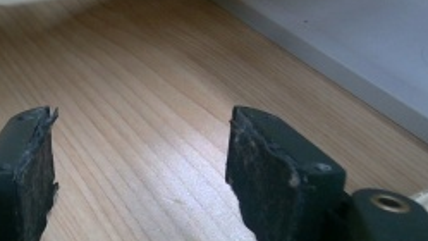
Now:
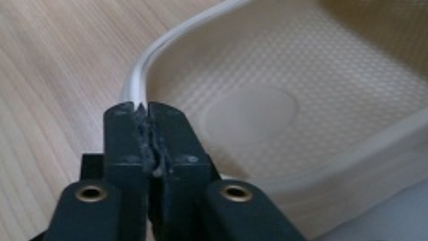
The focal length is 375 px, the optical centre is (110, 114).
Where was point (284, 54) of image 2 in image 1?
out of view
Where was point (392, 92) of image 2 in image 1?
out of view
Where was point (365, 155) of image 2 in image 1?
out of view
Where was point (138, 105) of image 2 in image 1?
on the gripper
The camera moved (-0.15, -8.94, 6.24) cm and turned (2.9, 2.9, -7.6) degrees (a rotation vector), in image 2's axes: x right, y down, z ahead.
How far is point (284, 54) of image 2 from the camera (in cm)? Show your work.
In image 1: out of view, so can't triangulate
Estimated depth ~ 15.0 cm
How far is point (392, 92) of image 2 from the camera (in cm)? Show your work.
In image 1: out of view, so can't triangulate
Estimated depth ~ 14.2 cm
